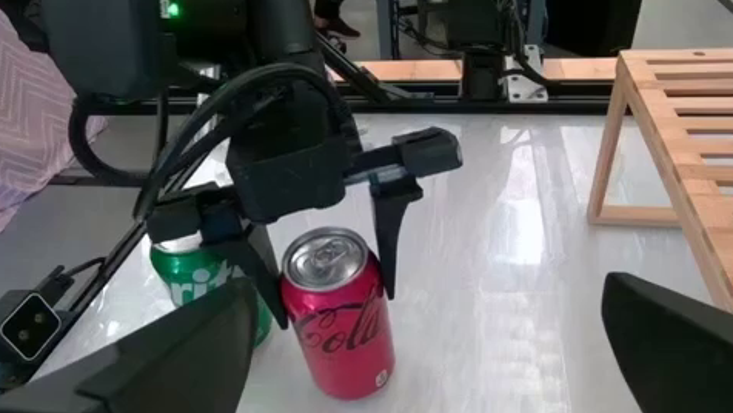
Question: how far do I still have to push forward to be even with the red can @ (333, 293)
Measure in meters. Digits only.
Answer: 0.158

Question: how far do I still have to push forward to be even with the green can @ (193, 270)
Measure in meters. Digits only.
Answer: 0.207

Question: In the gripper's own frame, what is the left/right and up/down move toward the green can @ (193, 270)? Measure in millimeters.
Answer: left: 141 and down: 93

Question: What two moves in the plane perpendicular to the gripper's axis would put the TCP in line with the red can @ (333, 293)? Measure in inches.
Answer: left: 1.6 and down: 3.3

